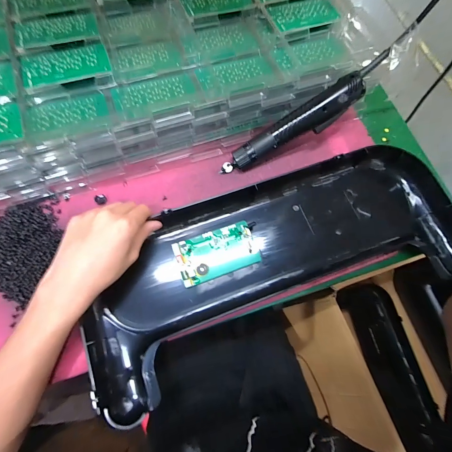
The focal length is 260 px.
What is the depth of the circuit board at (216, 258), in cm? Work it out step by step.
Edges: (178, 267), (254, 241)
Physical size across the line of sight ~ 10.8 cm
Size in the image = sqrt((254 - 178)**2 + (267 - 241)**2) = 80 px
Distance = focal length * physical size / size in the image = 260 * 10.8 / 80 = 35.1 cm
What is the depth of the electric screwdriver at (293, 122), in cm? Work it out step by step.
Edges: (221, 173), (362, 77)
Physical size across the line of sight ~ 24.6 cm
Size in the image = sqrt((362 - 221)**2 + (173 - 77)**2) = 171 px
Distance = focal length * physical size / size in the image = 260 * 24.6 / 171 = 37.4 cm
